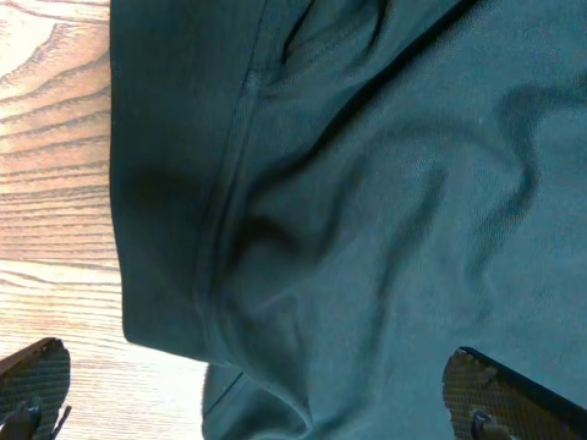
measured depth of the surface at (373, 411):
26.0 centimeters
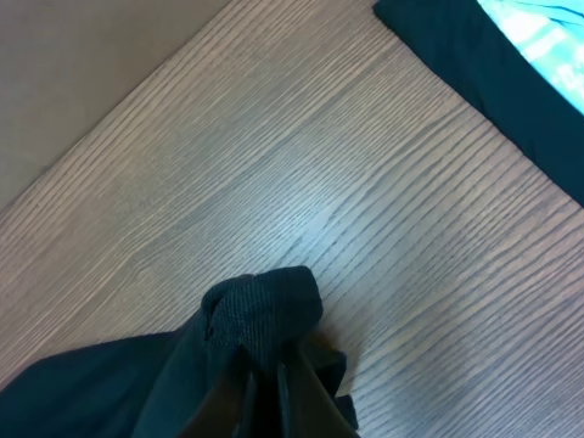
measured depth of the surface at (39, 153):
41.7 centimeters
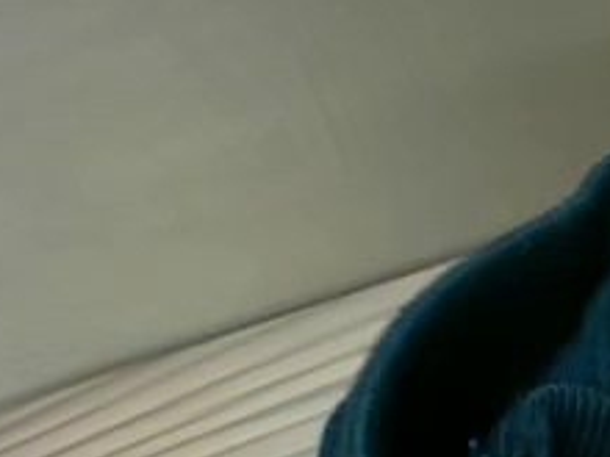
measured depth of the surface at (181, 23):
20.6 centimeters
